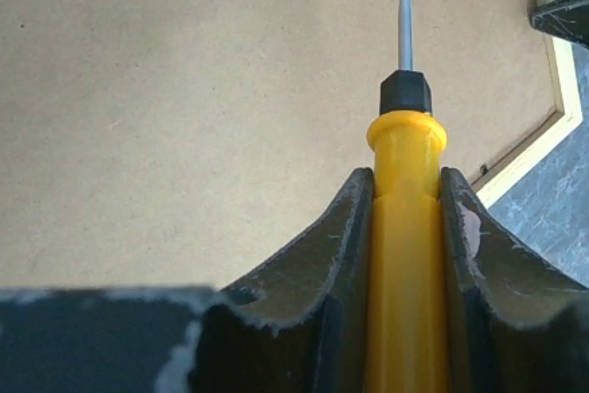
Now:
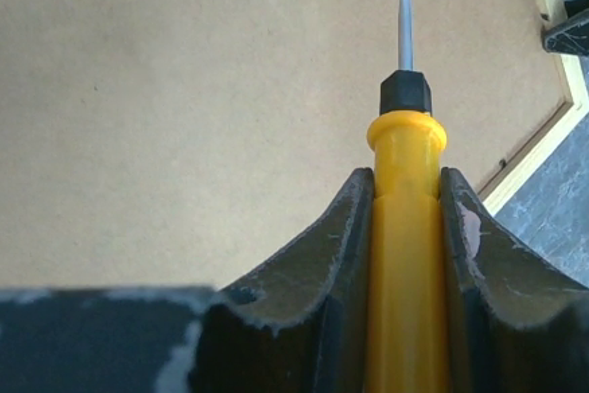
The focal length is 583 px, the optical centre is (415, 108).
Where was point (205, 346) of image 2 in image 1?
on the gripper
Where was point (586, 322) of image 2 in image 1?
on the gripper
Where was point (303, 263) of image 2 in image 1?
on the gripper
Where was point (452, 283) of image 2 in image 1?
on the gripper
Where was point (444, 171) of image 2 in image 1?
on the gripper
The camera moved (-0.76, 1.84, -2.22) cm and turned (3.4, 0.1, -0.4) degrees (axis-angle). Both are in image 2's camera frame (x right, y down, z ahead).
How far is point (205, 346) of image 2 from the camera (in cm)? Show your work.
In image 1: it moves with the camera, so can't triangulate
Depth ~ 3.3 cm
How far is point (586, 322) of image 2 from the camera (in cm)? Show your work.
In image 1: it moves with the camera, so can't triangulate
Depth ~ 3.3 cm
